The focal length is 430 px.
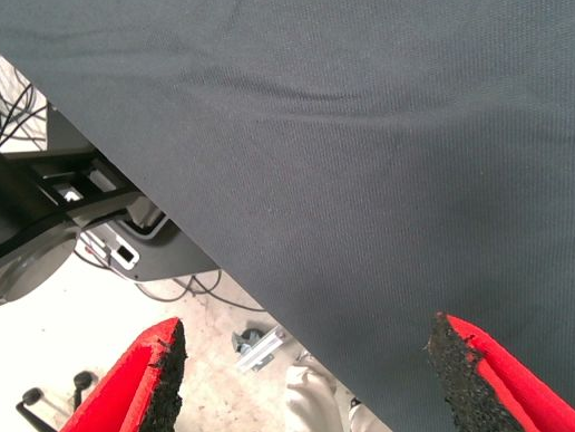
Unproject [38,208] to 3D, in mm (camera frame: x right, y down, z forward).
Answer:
(-269, -9, 451)

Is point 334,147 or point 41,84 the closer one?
point 334,147

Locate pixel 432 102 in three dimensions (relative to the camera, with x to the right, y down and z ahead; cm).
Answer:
(4.9, -3.8, 14.6)

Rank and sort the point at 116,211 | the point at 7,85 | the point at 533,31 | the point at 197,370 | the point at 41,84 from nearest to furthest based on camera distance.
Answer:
the point at 533,31 < the point at 41,84 < the point at 116,211 < the point at 7,85 < the point at 197,370

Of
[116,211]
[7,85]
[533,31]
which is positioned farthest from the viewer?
[7,85]

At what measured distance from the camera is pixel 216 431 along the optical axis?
1623 millimetres

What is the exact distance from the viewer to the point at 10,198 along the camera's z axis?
0.435 meters

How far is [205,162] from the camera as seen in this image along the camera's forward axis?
17.6 centimetres

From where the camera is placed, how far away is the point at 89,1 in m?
0.164

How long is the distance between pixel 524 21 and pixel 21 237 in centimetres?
44.5

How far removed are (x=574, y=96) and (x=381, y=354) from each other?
119mm

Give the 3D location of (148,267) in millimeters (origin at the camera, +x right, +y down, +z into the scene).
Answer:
(-312, 115, 950)

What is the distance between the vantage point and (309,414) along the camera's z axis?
3.341 ft

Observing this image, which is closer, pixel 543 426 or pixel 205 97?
pixel 543 426

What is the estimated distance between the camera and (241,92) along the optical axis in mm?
162

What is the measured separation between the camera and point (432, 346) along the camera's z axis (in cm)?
10.0

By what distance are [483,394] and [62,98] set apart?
188 mm

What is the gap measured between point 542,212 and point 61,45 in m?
0.195

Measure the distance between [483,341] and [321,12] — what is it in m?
0.115

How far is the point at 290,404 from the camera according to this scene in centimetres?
107.6

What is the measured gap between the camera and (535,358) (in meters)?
0.168

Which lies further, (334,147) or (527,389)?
(334,147)

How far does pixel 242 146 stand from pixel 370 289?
0.077m
